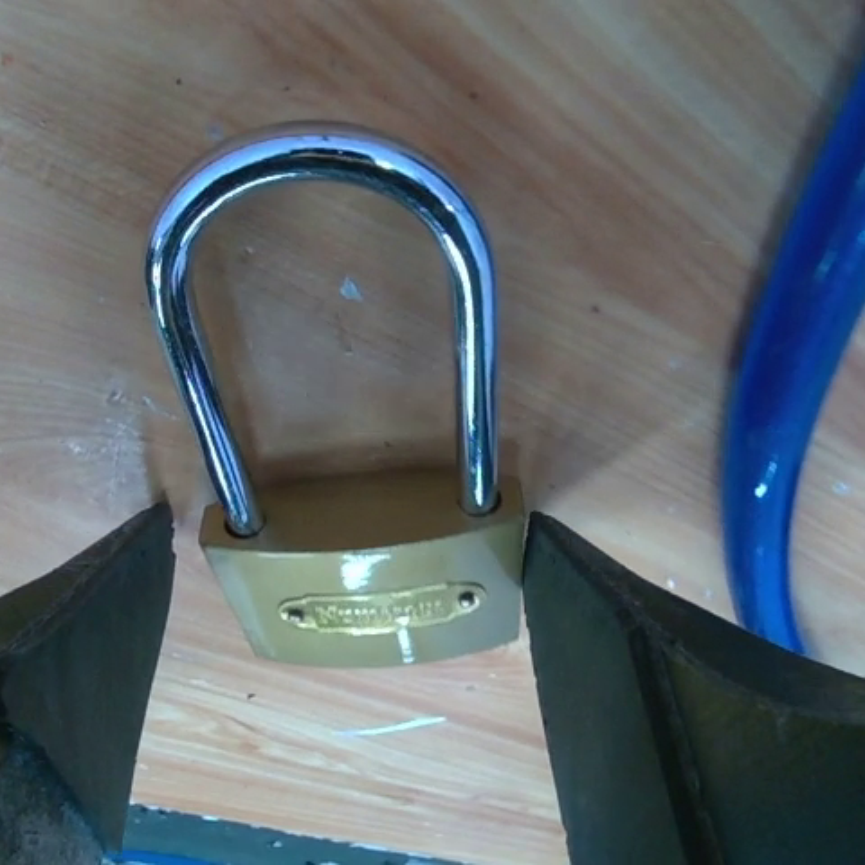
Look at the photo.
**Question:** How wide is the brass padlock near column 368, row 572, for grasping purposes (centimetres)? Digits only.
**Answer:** 4.6

